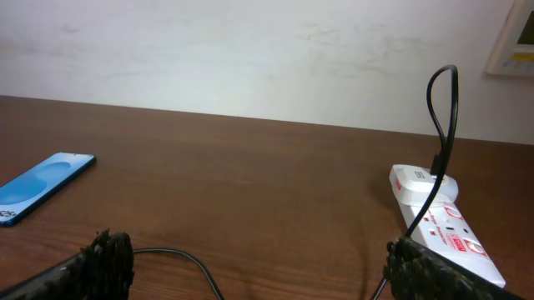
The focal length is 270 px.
finger-to-phone near x=32, y=187 gap (m):
0.428
